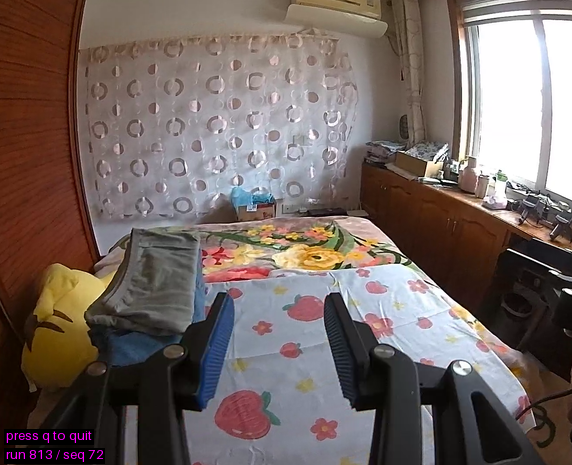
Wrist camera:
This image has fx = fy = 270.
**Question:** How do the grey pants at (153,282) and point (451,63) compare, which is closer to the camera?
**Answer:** The grey pants at (153,282), I think.

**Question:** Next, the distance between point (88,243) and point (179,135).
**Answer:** Roughly 114 cm.

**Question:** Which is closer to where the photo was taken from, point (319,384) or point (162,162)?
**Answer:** Looks like point (319,384).

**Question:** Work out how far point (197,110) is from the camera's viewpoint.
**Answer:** I'd estimate 181 cm.

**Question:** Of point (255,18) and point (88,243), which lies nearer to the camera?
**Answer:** point (88,243)

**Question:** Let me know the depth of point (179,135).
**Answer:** Close to 185 cm.

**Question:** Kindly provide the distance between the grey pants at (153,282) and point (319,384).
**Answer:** Somewhere around 29 cm.

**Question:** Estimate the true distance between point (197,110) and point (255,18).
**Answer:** I get 91 cm.

